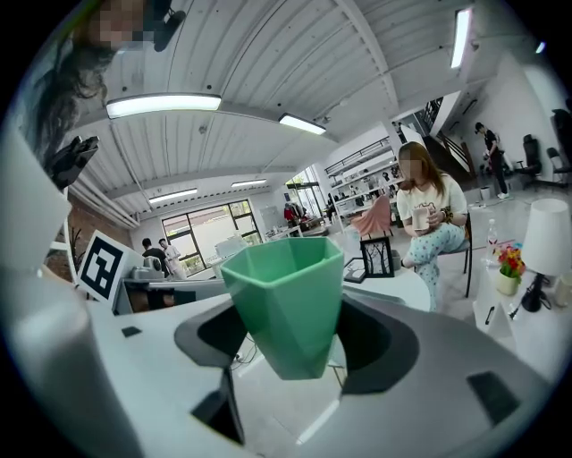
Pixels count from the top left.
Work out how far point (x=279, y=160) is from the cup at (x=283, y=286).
13.6 feet.
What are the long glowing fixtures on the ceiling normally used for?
Lighting the room
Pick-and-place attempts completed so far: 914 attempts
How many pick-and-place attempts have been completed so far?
So far, 914 attempts have been completed.
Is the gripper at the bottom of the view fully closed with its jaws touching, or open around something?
Open around something
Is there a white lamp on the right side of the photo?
Yes
